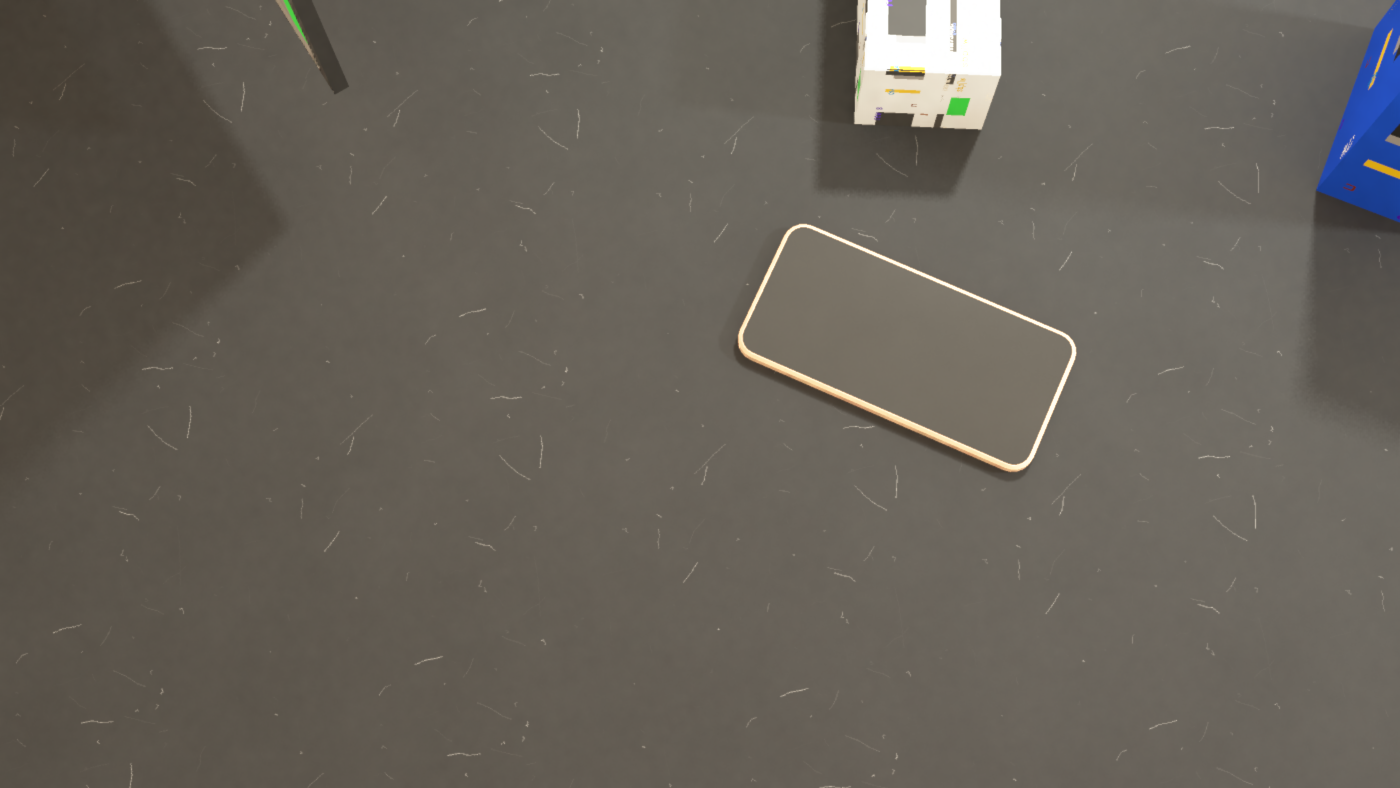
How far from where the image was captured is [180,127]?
985mm

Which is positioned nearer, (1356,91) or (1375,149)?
(1375,149)

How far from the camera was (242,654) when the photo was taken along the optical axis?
0.912 m

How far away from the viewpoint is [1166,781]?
89.5cm

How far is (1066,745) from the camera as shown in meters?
0.899

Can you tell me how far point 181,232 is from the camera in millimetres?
970

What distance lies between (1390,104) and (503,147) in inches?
17.24

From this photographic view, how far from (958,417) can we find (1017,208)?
12.0 centimetres

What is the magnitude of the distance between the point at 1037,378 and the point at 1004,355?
2.0cm

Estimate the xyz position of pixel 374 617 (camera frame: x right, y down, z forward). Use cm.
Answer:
(-15.9, 10.9, 91.7)

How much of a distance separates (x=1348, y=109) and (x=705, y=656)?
1.438ft

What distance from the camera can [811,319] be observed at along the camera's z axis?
0.948m

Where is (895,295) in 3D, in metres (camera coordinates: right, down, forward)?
(0.099, -0.050, 0.951)

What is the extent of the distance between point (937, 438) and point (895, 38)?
7.83 inches

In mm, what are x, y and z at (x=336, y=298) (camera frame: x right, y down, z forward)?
(-186, -49, 960)

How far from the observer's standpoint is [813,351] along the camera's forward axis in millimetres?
943

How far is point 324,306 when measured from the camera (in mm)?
959

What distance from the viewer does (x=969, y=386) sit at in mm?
938

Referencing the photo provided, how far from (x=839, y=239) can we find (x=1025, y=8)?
0.169 meters
